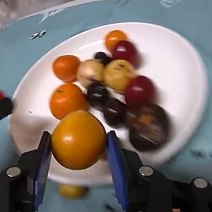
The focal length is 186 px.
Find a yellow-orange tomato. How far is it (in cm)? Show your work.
Location: (78, 139)
Edge pixels: (57, 162), (99, 120)
Span in the image = sqrt((99 - 57)^2 + (162 - 120)^2) = 59 px
Physical span ≈ 3.7 cm
Depth = focal length * physical span / span in the image = 186 * 3.7 / 59 = 11.7 cm
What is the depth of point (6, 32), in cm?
59.4
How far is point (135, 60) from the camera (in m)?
0.233
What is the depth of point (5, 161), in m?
0.232
